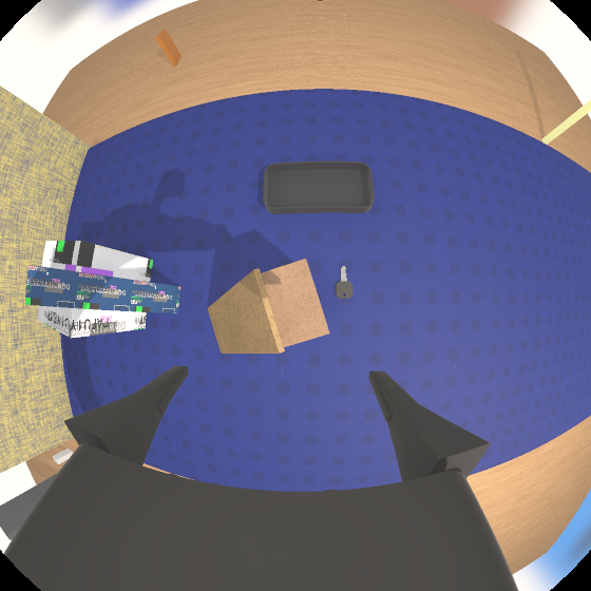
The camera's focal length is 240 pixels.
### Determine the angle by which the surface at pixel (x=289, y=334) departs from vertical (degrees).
90

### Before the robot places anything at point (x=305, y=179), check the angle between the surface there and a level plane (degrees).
0

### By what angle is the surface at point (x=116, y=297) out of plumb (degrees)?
22

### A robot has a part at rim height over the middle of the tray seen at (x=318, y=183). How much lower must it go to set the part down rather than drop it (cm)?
1.8

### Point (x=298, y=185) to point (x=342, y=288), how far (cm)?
16.4

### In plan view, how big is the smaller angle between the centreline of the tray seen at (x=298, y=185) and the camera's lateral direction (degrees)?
0

